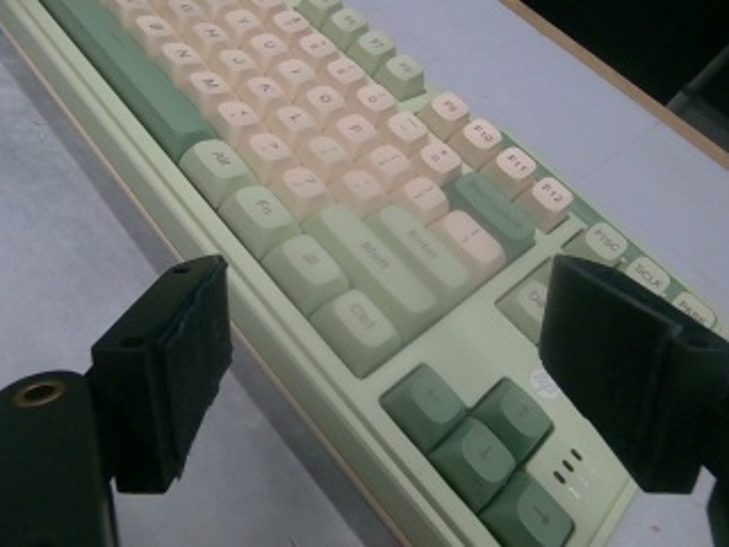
A gripper closing on the Ctrl key at <356, 329> needs an opening of about 22 millimetres.
The estimated depth of the keyboard from the camera is 174 millimetres.
Of the green space bar and the Ctrl key at <356, 329>, the camera is farther from the green space bar.
